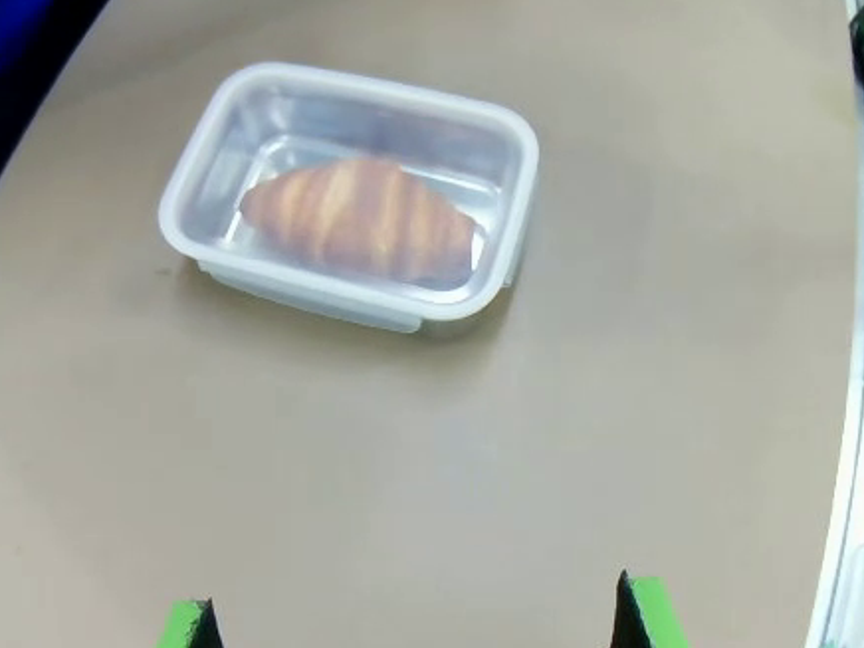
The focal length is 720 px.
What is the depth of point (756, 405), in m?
0.391
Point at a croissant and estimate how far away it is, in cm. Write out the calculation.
Position in the image: (365, 216)
Opposite edges: (244, 194), (472, 235)
Size in pixels = √((472 - 244)² + (235 - 194)²) = 232 px
Actual size ≈ 13.8 cm
Distance from the camera = focal length · actual size / size in pixels = 720 · 13.8 / 232 = 42.8 cm
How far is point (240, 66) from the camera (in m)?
0.472
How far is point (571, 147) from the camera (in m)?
0.441
